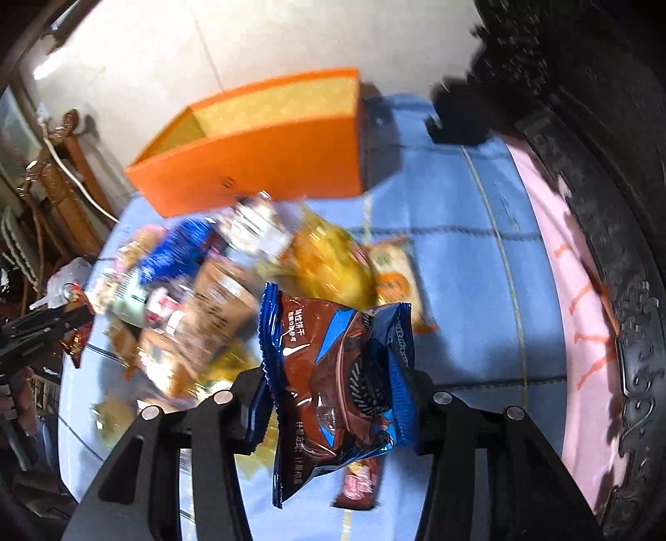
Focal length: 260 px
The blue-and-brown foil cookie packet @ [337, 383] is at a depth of 8.3 cm.
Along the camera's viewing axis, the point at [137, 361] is 22.3 cm out.
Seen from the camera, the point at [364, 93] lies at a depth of 36.0 cm.
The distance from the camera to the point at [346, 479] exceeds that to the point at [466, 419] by 9.4 cm.
